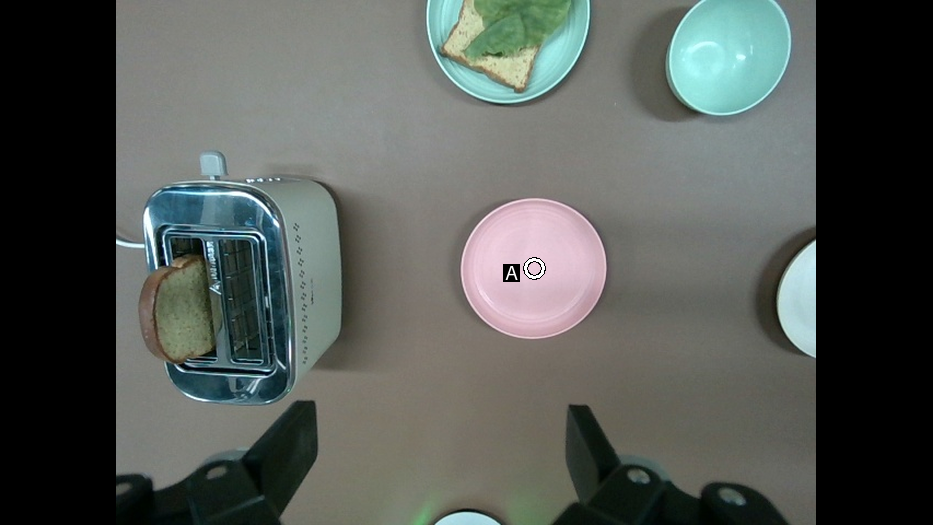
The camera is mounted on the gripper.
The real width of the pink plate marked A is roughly 20.2 cm.
